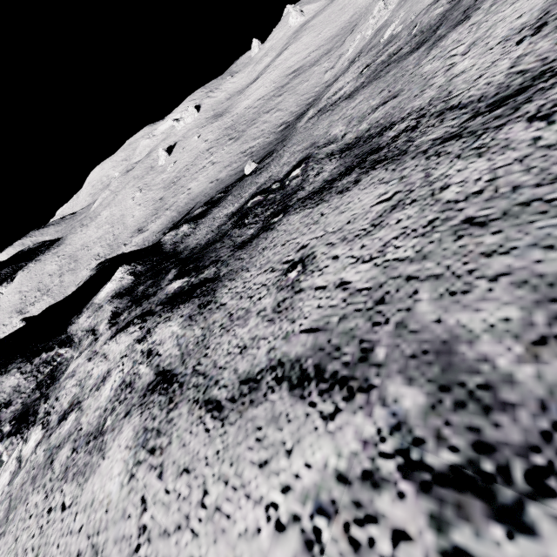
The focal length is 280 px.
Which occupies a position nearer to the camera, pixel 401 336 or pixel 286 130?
pixel 401 336

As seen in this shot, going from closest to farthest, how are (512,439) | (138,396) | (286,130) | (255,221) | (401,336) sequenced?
(512,439) → (401,336) → (138,396) → (255,221) → (286,130)

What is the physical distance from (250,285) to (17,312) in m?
72.2

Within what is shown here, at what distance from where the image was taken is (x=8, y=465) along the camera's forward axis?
2234mm

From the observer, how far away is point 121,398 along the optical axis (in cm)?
177

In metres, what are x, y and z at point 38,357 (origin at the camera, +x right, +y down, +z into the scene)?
(-3.13, 1.03, 3.64)

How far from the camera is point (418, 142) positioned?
1627 mm

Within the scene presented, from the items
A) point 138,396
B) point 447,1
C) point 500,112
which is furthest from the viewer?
point 447,1

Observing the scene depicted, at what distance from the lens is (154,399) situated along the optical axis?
4.92ft

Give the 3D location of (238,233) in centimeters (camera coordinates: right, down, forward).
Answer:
(-40, -45, 278)

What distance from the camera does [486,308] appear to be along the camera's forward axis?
0.74 metres

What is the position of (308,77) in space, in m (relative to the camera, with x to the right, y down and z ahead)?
(3.67, -24.60, 34.00)

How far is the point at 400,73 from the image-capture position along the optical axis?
8.68ft

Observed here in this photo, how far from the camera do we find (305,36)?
46.7m

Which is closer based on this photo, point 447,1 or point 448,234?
point 448,234

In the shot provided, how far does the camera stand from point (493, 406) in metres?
0.60

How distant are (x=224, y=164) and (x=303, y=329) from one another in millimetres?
35596

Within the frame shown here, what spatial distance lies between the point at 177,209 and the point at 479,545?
119ft

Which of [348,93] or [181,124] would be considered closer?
[348,93]

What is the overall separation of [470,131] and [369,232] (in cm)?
70

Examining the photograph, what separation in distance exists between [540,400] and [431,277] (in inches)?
17.1

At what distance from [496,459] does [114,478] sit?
146 cm

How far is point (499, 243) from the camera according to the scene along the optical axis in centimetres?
84
